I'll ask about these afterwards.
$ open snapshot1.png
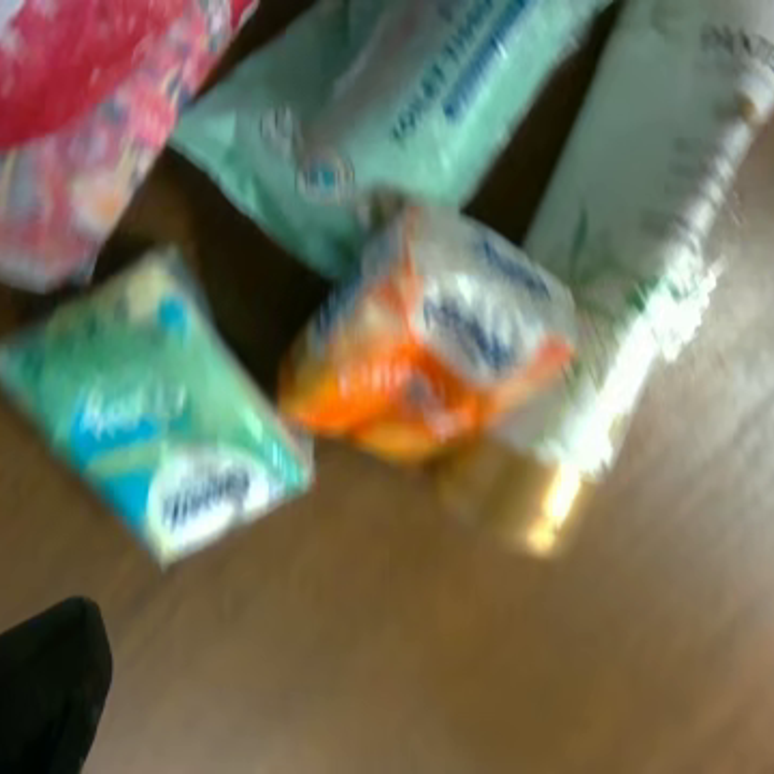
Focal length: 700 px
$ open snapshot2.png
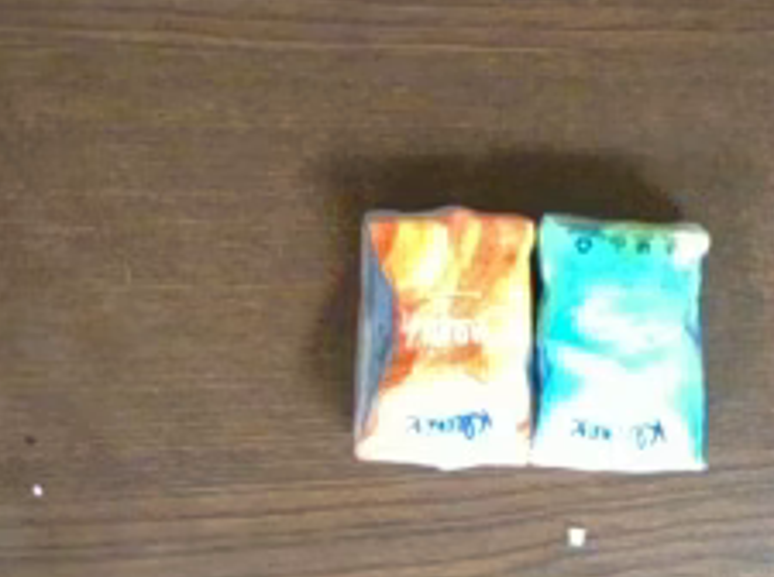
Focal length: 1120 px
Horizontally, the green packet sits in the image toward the right.
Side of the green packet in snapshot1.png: left.
